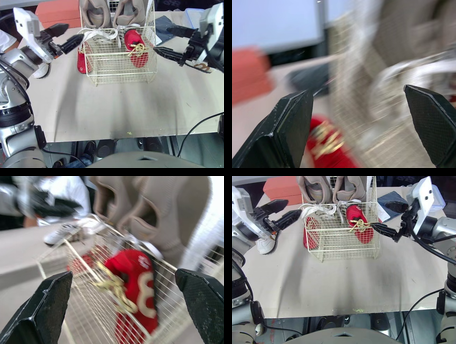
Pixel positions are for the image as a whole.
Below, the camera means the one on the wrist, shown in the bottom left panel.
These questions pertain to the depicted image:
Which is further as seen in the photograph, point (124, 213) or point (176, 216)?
point (124, 213)

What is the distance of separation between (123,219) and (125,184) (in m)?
0.053

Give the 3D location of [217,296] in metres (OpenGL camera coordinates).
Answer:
(0.048, -0.017, -0.063)

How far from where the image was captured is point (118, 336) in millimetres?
226

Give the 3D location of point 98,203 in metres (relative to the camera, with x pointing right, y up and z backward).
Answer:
(-0.026, 0.108, -0.271)

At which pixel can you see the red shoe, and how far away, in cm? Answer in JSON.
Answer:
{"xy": [137, 281], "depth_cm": 17.1}

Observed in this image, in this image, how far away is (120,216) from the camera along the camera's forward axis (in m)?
0.239

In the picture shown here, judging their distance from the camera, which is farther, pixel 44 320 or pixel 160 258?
pixel 160 258

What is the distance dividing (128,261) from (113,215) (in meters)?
0.106

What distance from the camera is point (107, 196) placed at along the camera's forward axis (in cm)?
26.9

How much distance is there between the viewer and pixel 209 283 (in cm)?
7.0

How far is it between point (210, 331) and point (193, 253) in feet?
0.386

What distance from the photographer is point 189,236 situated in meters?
0.158

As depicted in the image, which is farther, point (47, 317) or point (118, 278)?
point (118, 278)

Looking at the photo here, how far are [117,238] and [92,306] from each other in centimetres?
18.4

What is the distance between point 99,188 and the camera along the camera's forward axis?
0.841 ft

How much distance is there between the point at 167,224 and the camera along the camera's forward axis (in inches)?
6.20

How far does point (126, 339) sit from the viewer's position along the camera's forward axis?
21.1cm
